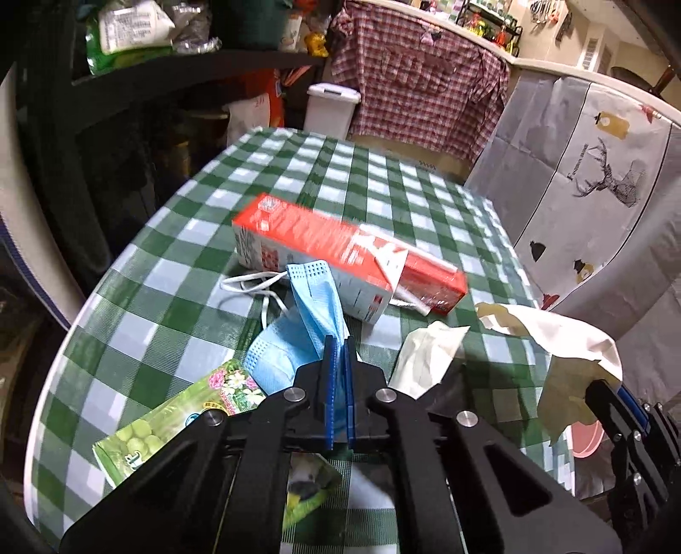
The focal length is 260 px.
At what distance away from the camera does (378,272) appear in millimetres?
163

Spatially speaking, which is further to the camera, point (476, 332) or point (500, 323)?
point (476, 332)

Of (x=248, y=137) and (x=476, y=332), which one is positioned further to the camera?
(x=248, y=137)

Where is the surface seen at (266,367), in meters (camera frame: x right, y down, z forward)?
(-0.041, 0.049, 0.134)

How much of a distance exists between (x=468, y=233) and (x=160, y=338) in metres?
0.377

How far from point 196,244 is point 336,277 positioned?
0.133 m

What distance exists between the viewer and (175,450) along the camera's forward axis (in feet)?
0.157

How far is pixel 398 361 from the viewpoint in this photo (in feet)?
0.539

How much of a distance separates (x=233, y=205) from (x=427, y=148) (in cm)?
118.2

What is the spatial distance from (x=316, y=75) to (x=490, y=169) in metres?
0.853

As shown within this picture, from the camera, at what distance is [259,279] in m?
0.195

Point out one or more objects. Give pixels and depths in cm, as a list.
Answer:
- crumpled tissue [425,358]: 14.6 cm
- blue face mask [315,310]: 13.1 cm
- green snack wrapper [178,413]: 11.0 cm
- green checked cloth [297,170]: 32.9 cm

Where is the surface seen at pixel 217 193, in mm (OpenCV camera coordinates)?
(-138, -94, 258)

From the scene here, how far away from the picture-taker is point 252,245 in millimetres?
180

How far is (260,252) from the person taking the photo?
18.2cm

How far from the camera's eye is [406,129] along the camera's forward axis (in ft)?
3.386

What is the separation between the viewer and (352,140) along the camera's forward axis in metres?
1.147
